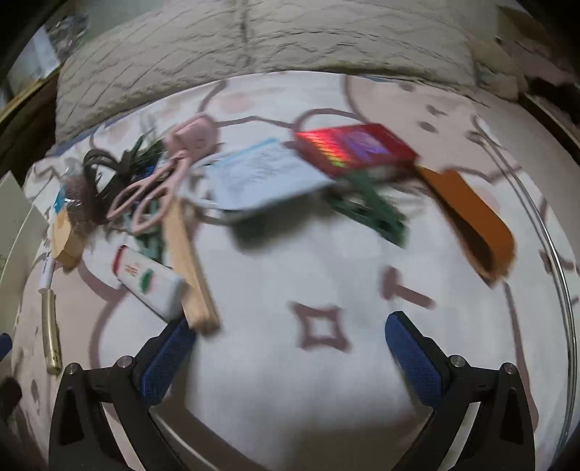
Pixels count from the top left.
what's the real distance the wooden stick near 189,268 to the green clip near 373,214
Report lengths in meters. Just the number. 0.108
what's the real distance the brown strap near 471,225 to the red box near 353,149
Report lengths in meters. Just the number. 0.095
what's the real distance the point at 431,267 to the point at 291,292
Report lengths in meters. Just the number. 0.083
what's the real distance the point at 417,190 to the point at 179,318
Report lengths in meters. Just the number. 0.177
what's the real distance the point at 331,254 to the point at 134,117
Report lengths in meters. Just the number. 0.354
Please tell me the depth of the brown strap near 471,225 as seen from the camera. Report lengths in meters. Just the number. 0.108
